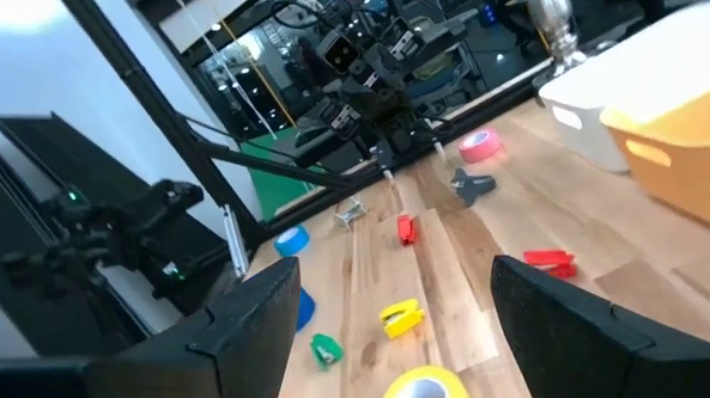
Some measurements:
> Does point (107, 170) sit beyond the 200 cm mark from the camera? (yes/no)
yes
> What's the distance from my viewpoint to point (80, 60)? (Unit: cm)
roughly 256.8 cm
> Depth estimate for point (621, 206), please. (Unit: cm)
roughly 34.5 cm
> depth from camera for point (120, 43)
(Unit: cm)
roughly 68.0 cm
